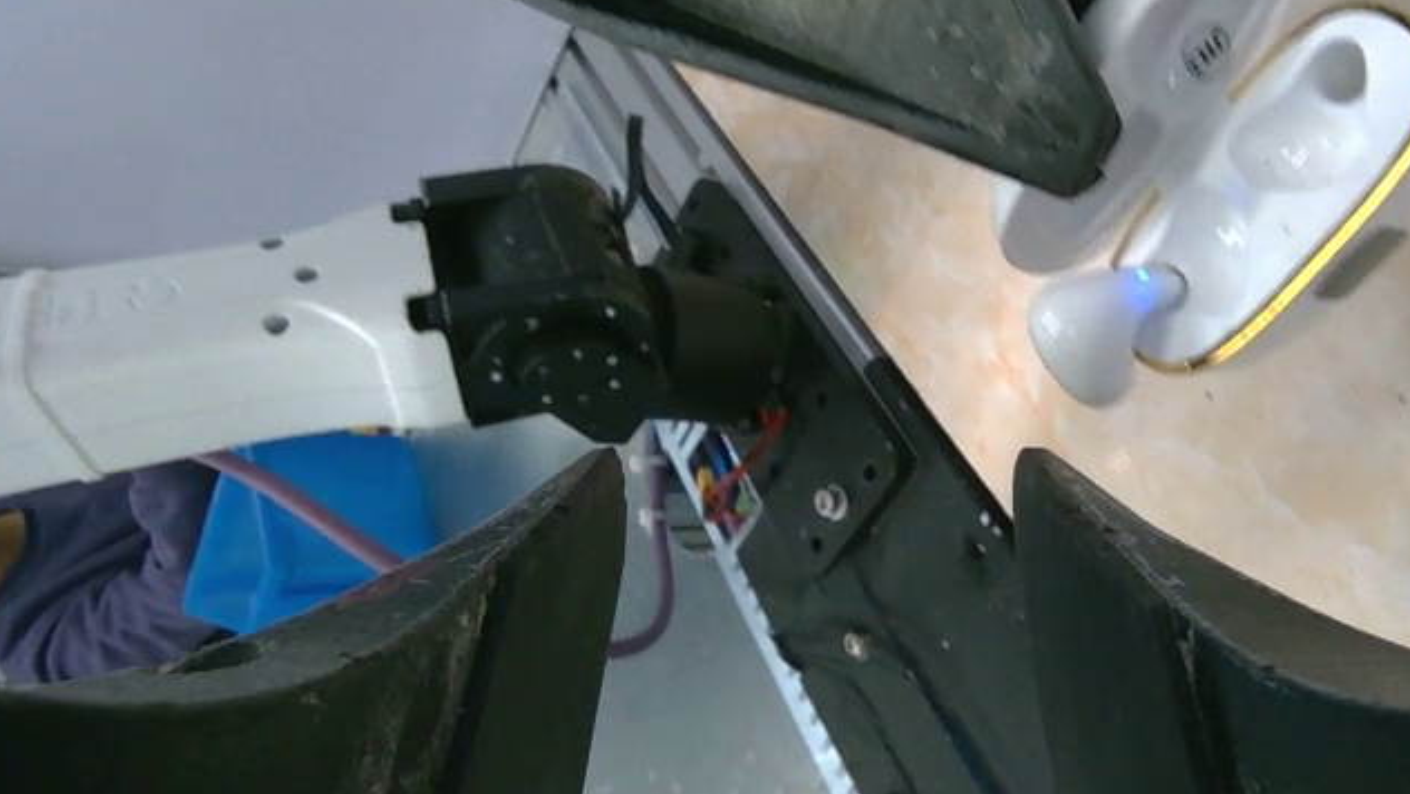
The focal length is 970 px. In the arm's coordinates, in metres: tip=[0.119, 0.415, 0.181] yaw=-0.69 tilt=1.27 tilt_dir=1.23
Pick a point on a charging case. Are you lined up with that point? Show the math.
Charging case: at (1295, 141)
Where the gripper would land if lowered straight down: (1286, 517)
Offset right in the picture ~ 0.070 m
Offset up in the picture ~ 0.037 m
Picture right, in the arm's axes = (cos(yaw), sin(yaw)) = (cos(-0.69), sin(-0.69)) = (0.771, -0.637)
Picture up, in the arm's axes = (-sin(yaw), cos(yaw)) = (0.637, 0.771)
Move = offset right * picture right + offset up * picture up = 0.070 * (0.771, -0.637) + 0.037 * (0.637, 0.771) = (0.078, -0.016) m
Target = tip + move = (0.119, 0.415) + (0.078, -0.016) = (0.197, 0.399) m
Length of the move = sqrt(0.078**2 + (-0.016)**2) = 0.080 m
Lined up (within 0.02 m)? 0.080 >= 0.02, so no
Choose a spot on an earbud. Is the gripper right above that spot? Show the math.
Earbud: at (1092, 308)
Where the gripper would land if lowered straight down: (1286, 517)
Offset right in the picture ~ 0.044 m (measured in the arm's xy plane; from this camera angle, the point appears left of the landing spot)
Offset up in the picture ~ 0.018 m
Picture right, in the arm's axes = (cos(yaw), sin(yaw)) = (cos(-0.69), sin(-0.69)) = (0.771, -0.637)
Picture up, in the arm's axes = (-sin(yaw), cos(yaw)) = (0.637, 0.771)
Move = offset right * picture right + offset up * picture up = 0.044 * (0.771, -0.637) + 0.018 * (0.637, 0.771) = (0.045, -0.014) m
Target = tip + move = (0.119, 0.415) + (0.045, -0.014) = (0.164, 0.401) m
Length of the move = sqrt(0.045**2 + (-0.014)**2) = 0.047 m
Lined up (within 0.02 m)? 0.047 >= 0.02, so no
